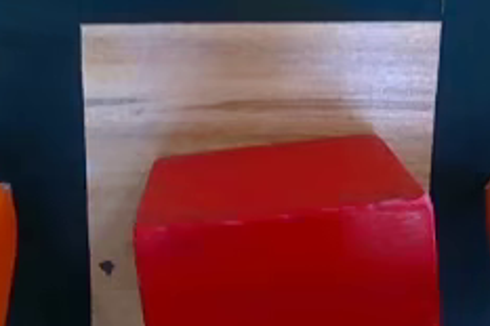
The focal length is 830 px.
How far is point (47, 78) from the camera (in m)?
0.15
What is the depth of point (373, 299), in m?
0.12
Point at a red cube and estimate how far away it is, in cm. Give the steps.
Location: (284, 270)
Endpoints: (142, 291), (438, 277)
Apparent span = sqrt((438 - 142)^2 + (291 - 277)^2) = 296 px
Real span ≈ 4.1 cm
Depth = focal length * real span / apparent span = 830 * 4.1 / 296 = 11.5 cm
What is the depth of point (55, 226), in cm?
15.3
